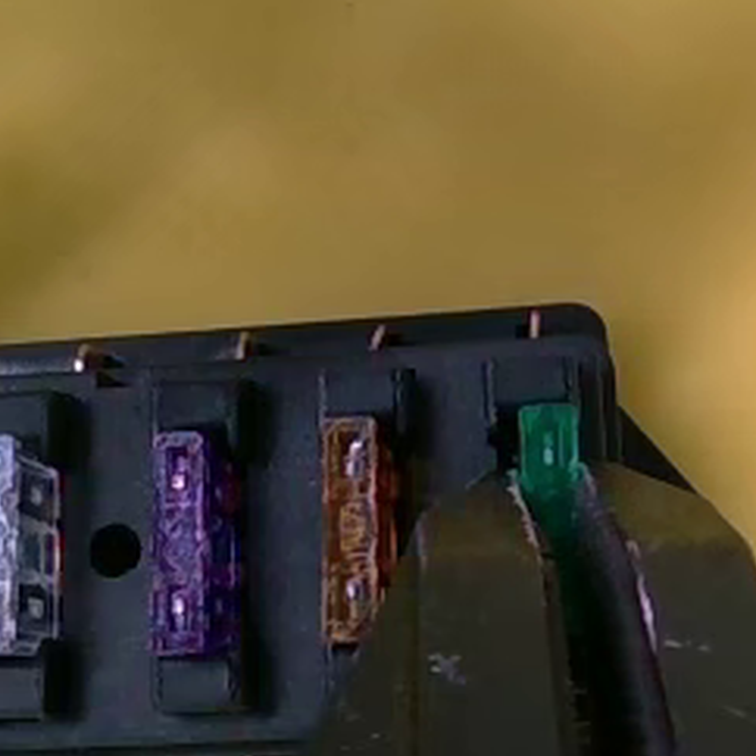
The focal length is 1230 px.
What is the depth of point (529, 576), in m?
0.07
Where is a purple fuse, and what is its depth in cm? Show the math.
Position in the image: (195, 595)
Opposite edges: (196, 432), (196, 654)
Apparent size = 654 - 432 = 222 px
Physical size ≈ 2.0 cm
Distance = focal length × physical size / apparent size = 1230 × 2.0 / 222 = 11.1 cm
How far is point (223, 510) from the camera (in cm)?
11.6
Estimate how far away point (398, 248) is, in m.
0.14
